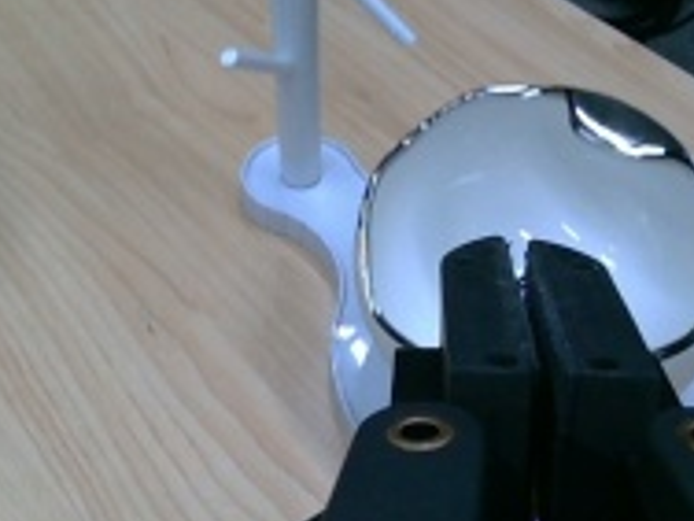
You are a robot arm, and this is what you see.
Find the depth of the point at [308, 131]. (Unit: centimeters)
Answer:
37.6 cm
Find the depth of the bowl at pixel [537, 216]. (Unit: centimeters)
Answer:
33.5 cm
Find the depth of the point at [127, 330]. (Unit: centimeters)
Answer:
36.2 cm
Find the depth of the point at [452, 448]. (Unit: centimeters)
Answer:
7.0 cm
Find the depth of the point at [570, 489]. (Unit: centimeters)
Answer:
7.9 cm
